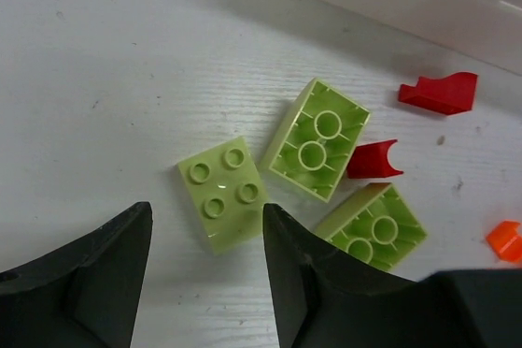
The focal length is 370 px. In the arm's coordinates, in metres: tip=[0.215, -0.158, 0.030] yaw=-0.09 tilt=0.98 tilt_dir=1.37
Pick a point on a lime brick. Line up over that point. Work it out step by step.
Lime brick: pixel (221, 179)
Spot straight below the gripper: (209, 207)
Gap right in the image ≈ 0.006 m
Gap up in the image ≈ 0.012 m
Image right, in the arm's axes = (cos(yaw), sin(yaw)) = (cos(-0.09), sin(-0.09)) = (0.996, -0.090)
Image up, in the arm's axes = (-sin(yaw), cos(yaw)) = (0.090, 0.996)
Move = gap right × image right + gap up × image up = 0.006 × (0.996, -0.090) + 0.012 × (0.090, 0.996) = (0.007, 0.011) m
Goal = tip + move = (0.215, -0.158) + (0.007, 0.011) = (0.222, -0.147) m
Distance to move = √(0.007² + 0.011²) = 0.013 m
Lined up before the move (within 0.02 m)? 0.013 < 0.02, so yes
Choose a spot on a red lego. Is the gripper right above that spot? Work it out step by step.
Red lego: pixel (448, 96)
Spot straight below the gripper: (209, 207)
Gap right in the image ≈ 0.122 m
Gap up in the image ≈ 0.053 m
Image right, in the arm's axes = (cos(yaw), sin(yaw)) = (cos(-0.09), sin(-0.09)) = (0.996, -0.090)
Image up, in the arm's axes = (-sin(yaw), cos(yaw)) = (0.090, 0.996)
Move = gap right × image right + gap up × image up = 0.122 × (0.996, -0.090) + 0.053 × (0.090, 0.996) = (0.126, 0.042) m
Goal = tip + move = (0.215, -0.158) + (0.126, 0.042) = (0.341, -0.116) m
Distance to move = √(0.126² + 0.042²) = 0.133 m
Lined up (within 0.02 m)? 0.133 ≥ 0.02, so no
